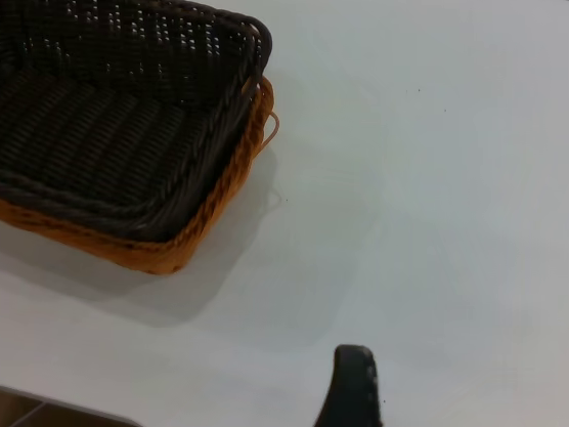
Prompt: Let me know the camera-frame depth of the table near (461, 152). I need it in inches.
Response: roughly 23.8 in

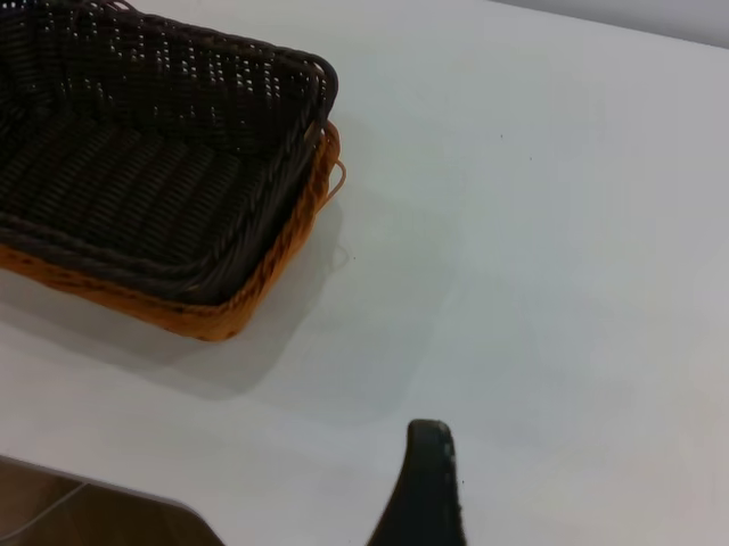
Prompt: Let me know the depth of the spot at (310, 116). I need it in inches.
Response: roughly 17.5 in

